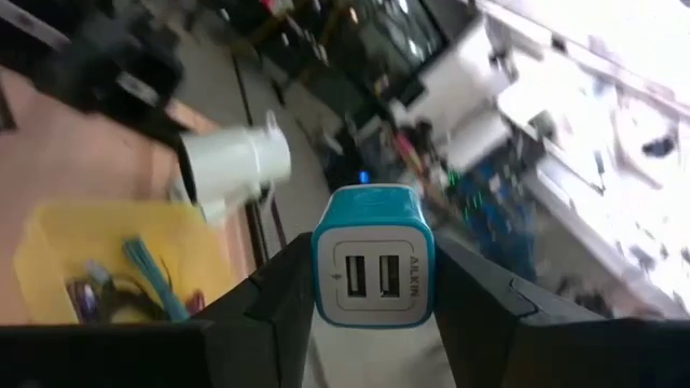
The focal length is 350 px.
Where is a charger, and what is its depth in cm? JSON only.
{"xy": [372, 237], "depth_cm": 8.8}
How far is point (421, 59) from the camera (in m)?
4.465
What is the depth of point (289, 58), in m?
4.387
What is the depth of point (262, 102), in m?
3.999
